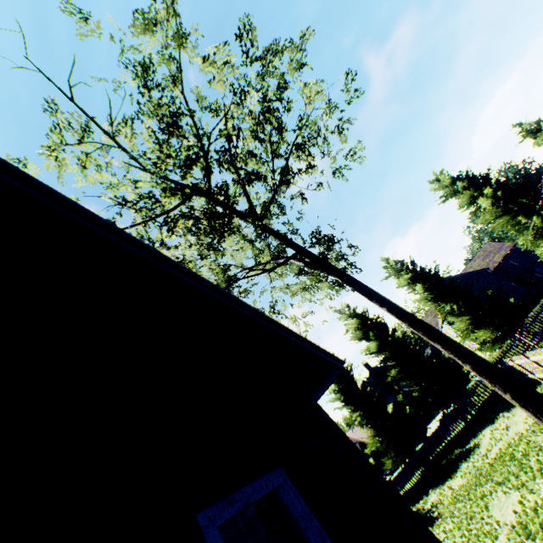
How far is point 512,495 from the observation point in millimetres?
7504

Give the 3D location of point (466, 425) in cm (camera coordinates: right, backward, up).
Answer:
(1247, -1739, -986)

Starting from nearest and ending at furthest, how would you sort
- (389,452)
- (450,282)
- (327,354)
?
(327,354), (389,452), (450,282)

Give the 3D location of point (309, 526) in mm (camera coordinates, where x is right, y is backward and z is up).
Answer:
(279, -2006, -1884)

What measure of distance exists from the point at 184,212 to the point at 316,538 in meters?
13.9

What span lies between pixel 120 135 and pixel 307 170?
9992 millimetres

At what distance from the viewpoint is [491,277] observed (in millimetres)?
41312

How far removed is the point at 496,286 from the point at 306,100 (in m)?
42.2

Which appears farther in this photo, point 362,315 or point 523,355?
point 362,315

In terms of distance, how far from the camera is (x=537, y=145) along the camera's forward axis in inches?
953

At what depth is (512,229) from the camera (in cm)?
2283

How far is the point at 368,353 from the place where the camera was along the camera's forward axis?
75.0 ft

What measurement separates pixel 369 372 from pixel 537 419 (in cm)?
4237

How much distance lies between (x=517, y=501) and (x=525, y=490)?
44 cm

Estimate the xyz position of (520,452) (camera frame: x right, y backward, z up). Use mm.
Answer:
(8169, -8906, -5942)

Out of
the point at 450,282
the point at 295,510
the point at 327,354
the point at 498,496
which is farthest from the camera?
the point at 450,282

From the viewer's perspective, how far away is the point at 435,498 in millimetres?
12844

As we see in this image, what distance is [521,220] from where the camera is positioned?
21.8 meters

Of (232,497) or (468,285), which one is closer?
(232,497)

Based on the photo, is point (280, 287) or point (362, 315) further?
point (362, 315)

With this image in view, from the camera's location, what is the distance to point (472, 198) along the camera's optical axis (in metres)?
24.4

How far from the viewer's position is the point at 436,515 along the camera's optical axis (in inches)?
440

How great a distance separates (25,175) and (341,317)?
25.0m
